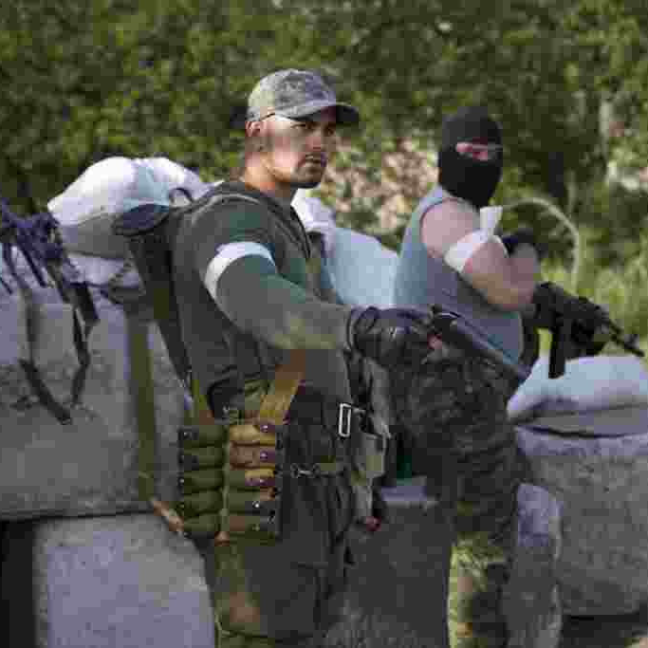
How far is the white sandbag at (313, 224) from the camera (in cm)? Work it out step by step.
Edge pixels: (296, 192), (330, 244)
Real size ≈ 21.5 cm
Apparent size = √((330 - 296)² + (244 - 192)²) = 62 px
Focal length ≈ 1580 px
Depth = focal length × real size / apparent size = 1580 × 21.5 / 62 = 547.9 cm
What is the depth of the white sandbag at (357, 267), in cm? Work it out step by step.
Edge pixels: (356, 231), (356, 306)
Real size ≈ 25.5 cm
Apparent size = 306 - 231 = 75 px
Depth = focal length × real size / apparent size = 1580 × 25.5 / 75 = 537.2 cm
